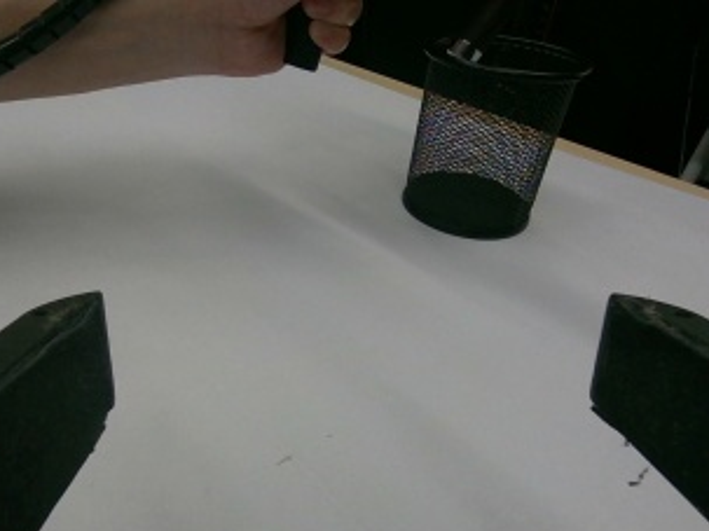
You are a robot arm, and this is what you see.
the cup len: 12 centimeters
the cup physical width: 8 centimeters
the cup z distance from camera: 26 centimeters
